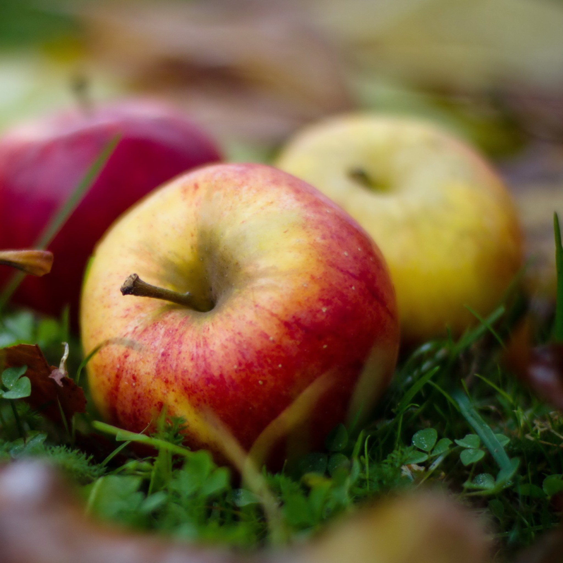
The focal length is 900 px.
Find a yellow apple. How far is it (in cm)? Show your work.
Position in the image: (418, 213)
Endpoints: (330, 119), (499, 299)
Span in the image = sqrt((499 - 330)**2 + (299 - 119)**2) = 247 px
Actual span ~ 7.1 cm
Distance = focal length * actual span / span in the image = 900 * 7.1 / 247 = 25.9 cm
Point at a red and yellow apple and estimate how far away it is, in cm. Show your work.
Position in the image: (239, 308)
Endpoints: (81, 313), (394, 301)
Span in the image = sqrt((394 - 81)**2 + (313 - 301)**2) = 313 px
Actual span ~ 7.0 cm
Distance = focal length * actual span / span in the image = 900 * 7.0 / 313 = 20.1 cm
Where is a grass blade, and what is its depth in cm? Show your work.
Position in the image: (483, 431)
Endpoints: (455, 391), (510, 471)
Span in the image = sqrt((510 - 455)**2 + (471 - 391)**2) = 97 px
Actual span ~ 2.1 cm
Distance = focal length * actual span / span in the image = 900 * 2.1 / 97 = 19.5 cm
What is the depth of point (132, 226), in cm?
21.8
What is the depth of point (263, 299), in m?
0.193
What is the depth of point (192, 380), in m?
0.190
